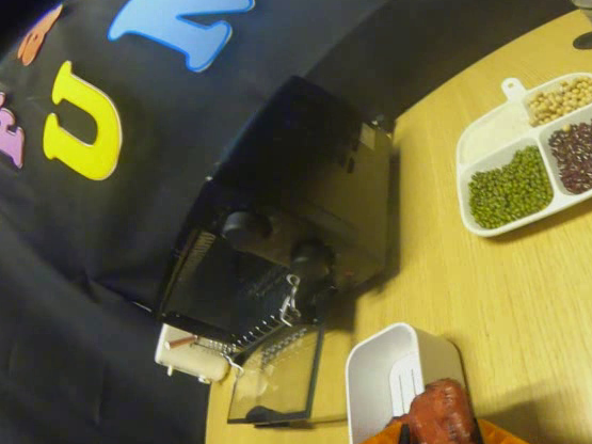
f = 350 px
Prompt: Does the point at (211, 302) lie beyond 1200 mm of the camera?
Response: No.

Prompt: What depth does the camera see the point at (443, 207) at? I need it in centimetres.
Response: About 28.6 cm.

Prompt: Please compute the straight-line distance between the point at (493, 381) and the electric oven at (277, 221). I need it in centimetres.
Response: About 20.3 cm.

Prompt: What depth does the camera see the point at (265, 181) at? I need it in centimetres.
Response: About 27.4 cm.

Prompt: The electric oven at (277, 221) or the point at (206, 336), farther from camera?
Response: The point at (206, 336).

